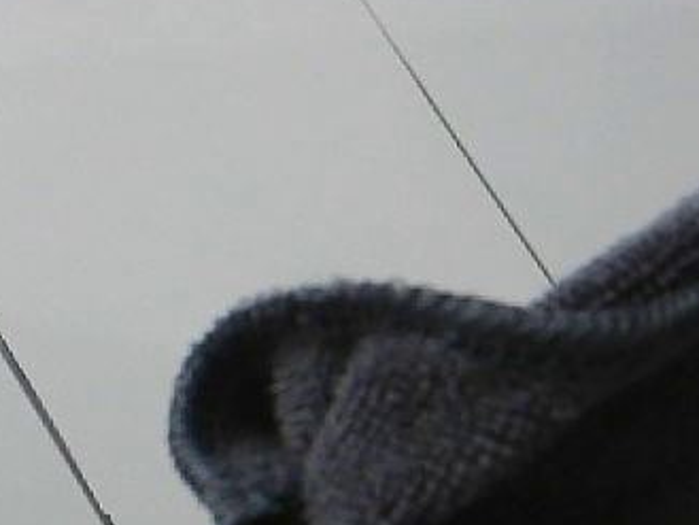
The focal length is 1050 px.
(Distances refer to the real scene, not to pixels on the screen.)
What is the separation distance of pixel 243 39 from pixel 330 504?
737mm

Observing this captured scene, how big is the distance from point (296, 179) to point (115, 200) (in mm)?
134

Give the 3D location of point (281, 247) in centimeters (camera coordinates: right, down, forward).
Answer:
(-5.0, -1.1, 76.5)

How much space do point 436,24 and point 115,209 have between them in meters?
0.302

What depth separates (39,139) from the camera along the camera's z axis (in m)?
0.754

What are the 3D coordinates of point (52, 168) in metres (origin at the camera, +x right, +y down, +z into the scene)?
(-0.214, -0.067, 0.750)

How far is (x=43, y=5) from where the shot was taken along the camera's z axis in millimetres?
785

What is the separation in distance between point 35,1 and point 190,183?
183 mm

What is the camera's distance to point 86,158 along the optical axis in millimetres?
757

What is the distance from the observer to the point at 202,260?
0.751m

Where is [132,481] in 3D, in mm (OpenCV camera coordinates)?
(-144, 146, 695)

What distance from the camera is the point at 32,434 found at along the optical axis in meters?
0.696

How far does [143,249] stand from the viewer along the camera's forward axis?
2.444ft

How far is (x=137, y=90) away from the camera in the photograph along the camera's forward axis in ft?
2.558

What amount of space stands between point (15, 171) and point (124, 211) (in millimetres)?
81

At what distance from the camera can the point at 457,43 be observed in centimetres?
85.1

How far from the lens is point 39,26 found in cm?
78.0

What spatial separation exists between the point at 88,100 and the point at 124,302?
0.156 m
